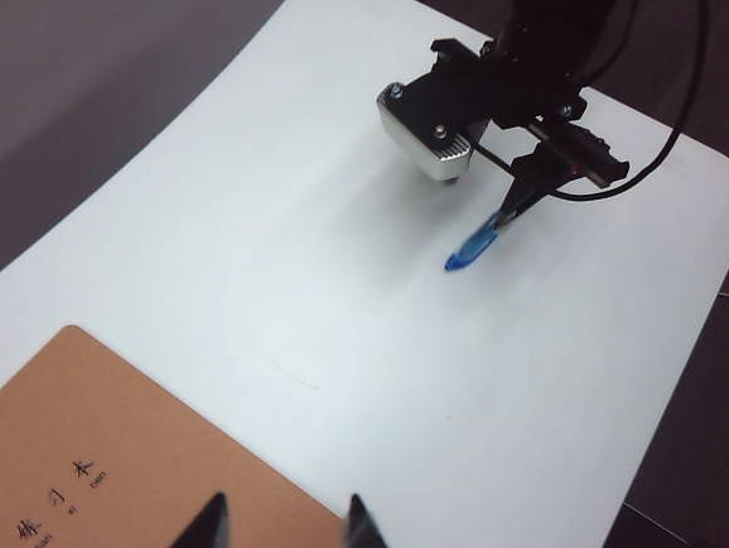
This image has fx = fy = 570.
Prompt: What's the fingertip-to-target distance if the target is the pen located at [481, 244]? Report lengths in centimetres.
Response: 37.0 centimetres

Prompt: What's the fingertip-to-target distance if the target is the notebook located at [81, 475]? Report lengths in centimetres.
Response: 31.2 centimetres

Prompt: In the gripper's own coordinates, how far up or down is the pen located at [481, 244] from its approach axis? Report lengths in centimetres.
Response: down by 10.5 centimetres

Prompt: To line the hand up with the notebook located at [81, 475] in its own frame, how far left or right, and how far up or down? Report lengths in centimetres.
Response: left by 15.4 centimetres, then down by 19.5 centimetres

